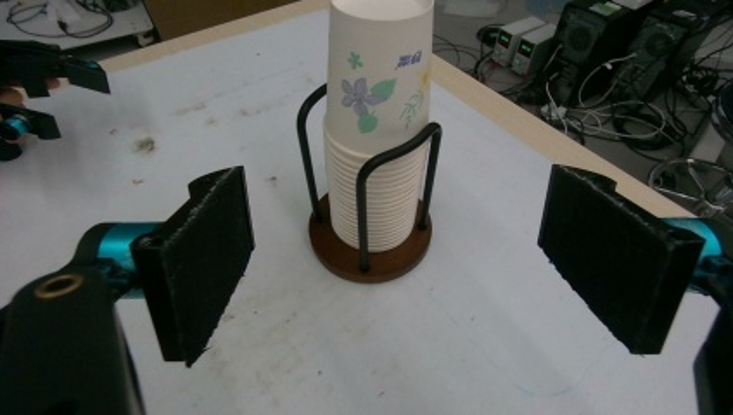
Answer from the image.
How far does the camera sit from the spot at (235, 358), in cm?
approx. 26.6 cm

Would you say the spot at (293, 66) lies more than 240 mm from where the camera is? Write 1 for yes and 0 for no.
1

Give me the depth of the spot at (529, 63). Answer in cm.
approx. 154.6 cm

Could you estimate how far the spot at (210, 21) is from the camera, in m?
approx. 1.763 m

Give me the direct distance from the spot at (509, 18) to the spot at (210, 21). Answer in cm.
approx. 152.8 cm

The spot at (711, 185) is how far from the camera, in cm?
approx. 108.4 cm

